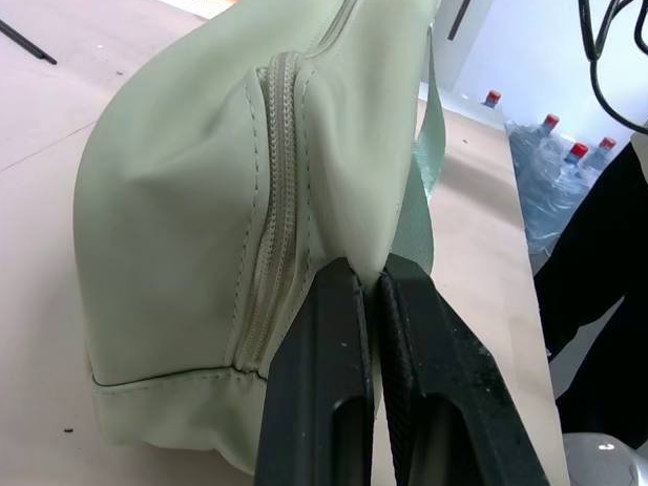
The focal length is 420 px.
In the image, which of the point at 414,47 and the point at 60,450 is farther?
the point at 60,450

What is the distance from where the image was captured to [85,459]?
148mm

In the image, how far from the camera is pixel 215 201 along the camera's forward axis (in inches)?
3.53

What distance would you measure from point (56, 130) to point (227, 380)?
280 mm

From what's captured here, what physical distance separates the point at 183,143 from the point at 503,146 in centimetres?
55.5

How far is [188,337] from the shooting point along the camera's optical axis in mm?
104

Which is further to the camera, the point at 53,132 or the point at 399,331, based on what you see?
the point at 53,132

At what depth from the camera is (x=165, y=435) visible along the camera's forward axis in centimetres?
11.6

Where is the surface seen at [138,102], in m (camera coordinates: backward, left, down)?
(-0.100, 0.045, -0.034)

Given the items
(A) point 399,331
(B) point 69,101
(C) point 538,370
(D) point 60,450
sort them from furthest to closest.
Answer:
(B) point 69,101
(C) point 538,370
(D) point 60,450
(A) point 399,331

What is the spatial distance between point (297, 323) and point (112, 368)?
0.07 metres

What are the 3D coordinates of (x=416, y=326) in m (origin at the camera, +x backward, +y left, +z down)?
(-0.067, -0.015, 0.014)

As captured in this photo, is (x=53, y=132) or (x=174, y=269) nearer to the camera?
(x=174, y=269)

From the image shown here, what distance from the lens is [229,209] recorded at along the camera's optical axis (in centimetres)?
9.1

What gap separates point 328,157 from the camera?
88 mm

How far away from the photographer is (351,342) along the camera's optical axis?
0.208 ft

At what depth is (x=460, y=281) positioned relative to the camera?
0.31 metres

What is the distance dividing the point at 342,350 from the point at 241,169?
4.6 cm

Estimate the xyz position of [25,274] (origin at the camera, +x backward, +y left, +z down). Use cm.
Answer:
(-20.5, 14.9, 1.6)

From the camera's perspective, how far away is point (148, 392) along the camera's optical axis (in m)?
0.11

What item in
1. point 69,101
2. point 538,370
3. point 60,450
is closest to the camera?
point 60,450

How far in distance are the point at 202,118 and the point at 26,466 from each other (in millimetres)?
141

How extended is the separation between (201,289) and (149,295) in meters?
0.01
